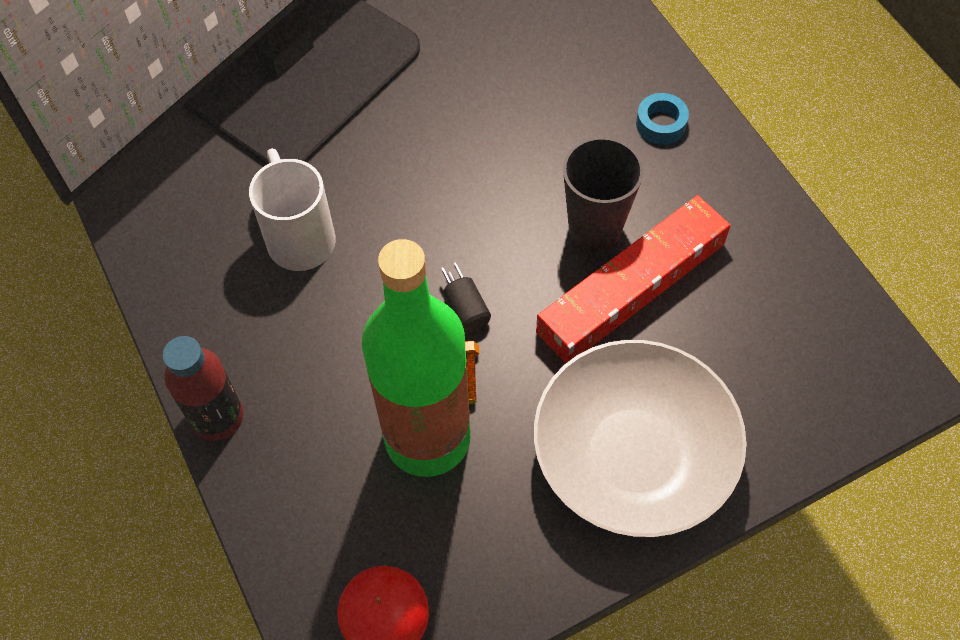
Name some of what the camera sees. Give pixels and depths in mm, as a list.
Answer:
- cup [600,180]: 1067 mm
- box [632,279]: 1026 mm

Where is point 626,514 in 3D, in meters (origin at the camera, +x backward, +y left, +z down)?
(-0.946, -0.123, 0.163)

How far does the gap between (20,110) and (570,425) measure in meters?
0.52

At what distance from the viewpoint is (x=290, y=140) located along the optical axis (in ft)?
3.73

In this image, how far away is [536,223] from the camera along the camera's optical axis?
3.604 ft

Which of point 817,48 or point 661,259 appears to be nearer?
point 661,259

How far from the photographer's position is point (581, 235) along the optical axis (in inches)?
41.74

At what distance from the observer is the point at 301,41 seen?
1.17 metres

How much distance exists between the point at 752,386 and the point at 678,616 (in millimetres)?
606

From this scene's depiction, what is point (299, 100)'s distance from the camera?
116.1 centimetres

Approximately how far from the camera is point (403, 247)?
2.409 feet

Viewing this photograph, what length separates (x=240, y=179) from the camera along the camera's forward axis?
1.13 m

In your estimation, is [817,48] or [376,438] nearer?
[376,438]

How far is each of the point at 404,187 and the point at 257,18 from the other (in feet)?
0.69

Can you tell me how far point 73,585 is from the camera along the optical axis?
154.7 cm

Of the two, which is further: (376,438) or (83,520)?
(83,520)

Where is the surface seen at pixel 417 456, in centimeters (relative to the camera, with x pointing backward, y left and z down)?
(-93.6, 5.2, 11.3)

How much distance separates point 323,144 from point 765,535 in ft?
2.77
